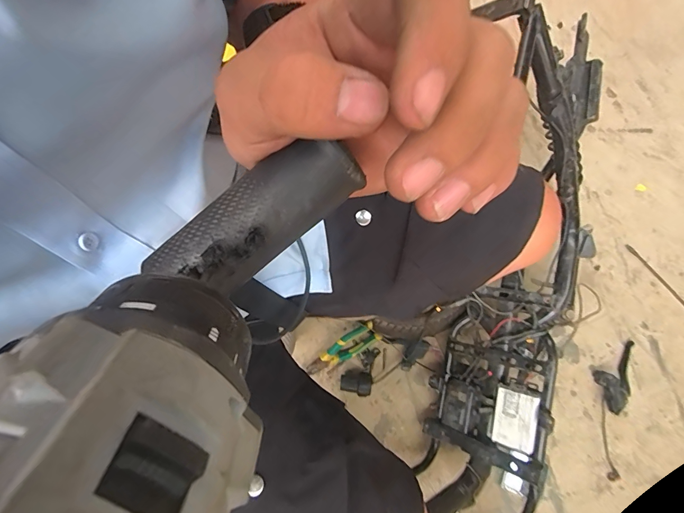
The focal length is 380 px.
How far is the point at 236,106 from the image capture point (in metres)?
0.128

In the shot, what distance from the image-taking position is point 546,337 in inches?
27.98

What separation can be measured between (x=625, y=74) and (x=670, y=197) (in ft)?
1.278

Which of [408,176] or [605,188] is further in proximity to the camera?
[605,188]

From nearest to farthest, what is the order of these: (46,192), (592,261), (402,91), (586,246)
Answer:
(402,91)
(46,192)
(586,246)
(592,261)

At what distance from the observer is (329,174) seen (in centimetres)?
14.8

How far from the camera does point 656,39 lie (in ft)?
3.783

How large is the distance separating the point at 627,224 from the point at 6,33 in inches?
46.38

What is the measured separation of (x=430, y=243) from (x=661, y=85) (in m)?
1.155

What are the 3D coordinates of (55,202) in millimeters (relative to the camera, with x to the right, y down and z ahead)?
(-139, -26, 184)

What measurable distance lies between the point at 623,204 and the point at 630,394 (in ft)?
1.545

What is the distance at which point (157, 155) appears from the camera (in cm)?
22.0

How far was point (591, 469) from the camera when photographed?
0.805 meters

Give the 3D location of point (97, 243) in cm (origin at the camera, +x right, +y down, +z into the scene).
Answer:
(-13.6, -0.8, 21.2)

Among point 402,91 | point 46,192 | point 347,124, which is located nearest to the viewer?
point 402,91

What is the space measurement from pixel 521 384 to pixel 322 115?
28.88 inches

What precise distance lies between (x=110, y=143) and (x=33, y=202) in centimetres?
4.3

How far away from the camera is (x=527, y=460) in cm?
67.0

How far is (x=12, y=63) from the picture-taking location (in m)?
0.125

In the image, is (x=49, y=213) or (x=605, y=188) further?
(x=605, y=188)

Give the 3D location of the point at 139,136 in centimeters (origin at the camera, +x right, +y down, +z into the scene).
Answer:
(-10.6, -6.3, 20.0)

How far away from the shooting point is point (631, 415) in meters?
0.831
